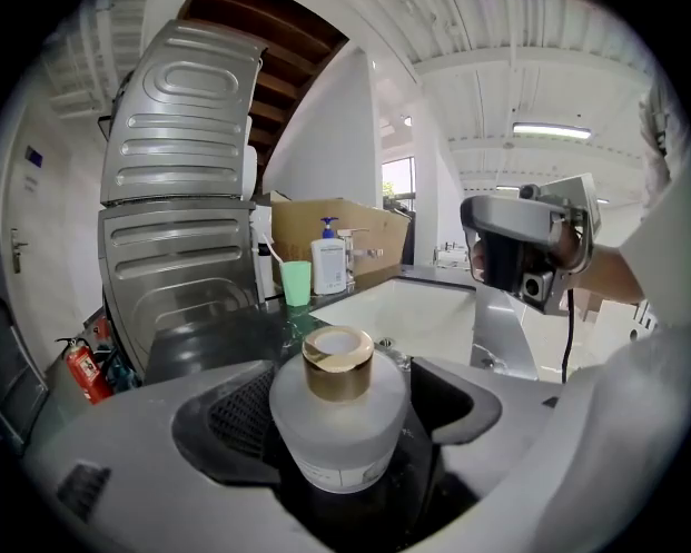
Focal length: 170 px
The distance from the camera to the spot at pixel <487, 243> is 4.9 in.
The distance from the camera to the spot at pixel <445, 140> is 89.5 in.
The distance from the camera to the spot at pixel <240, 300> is 22.4 in.
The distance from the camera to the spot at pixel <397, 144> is 117.9 in.
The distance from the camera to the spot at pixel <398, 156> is 128.3 in.
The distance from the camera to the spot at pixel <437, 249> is 52.3 in.
